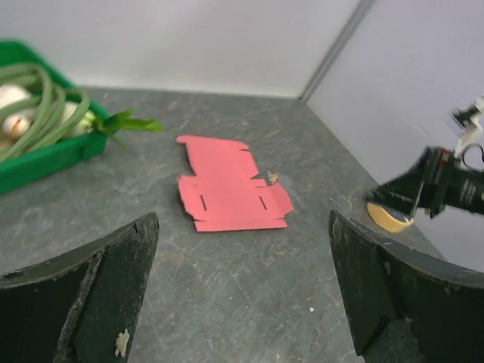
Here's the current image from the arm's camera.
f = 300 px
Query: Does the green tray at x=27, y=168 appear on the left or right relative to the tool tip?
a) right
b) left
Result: b) left
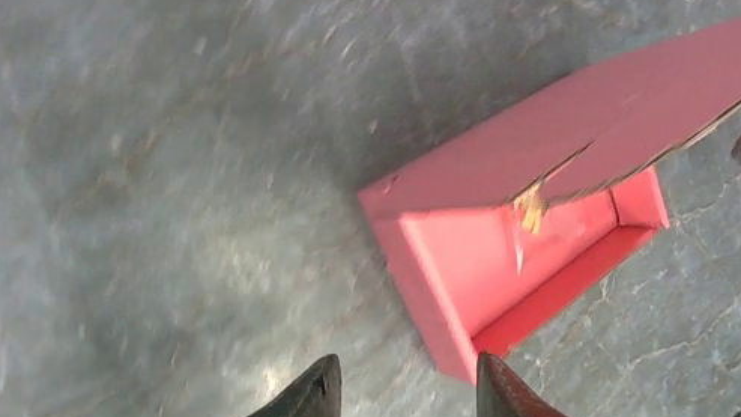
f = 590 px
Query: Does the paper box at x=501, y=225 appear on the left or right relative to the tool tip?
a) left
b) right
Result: b) right
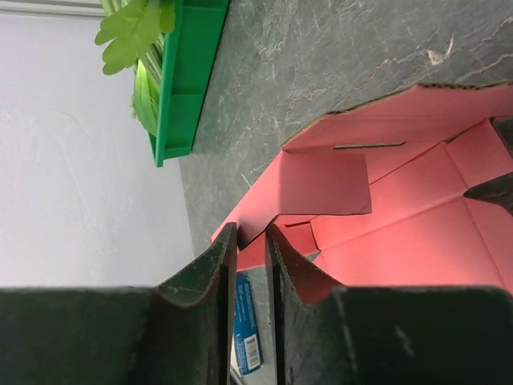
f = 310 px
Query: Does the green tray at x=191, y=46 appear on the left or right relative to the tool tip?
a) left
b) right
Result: a) left
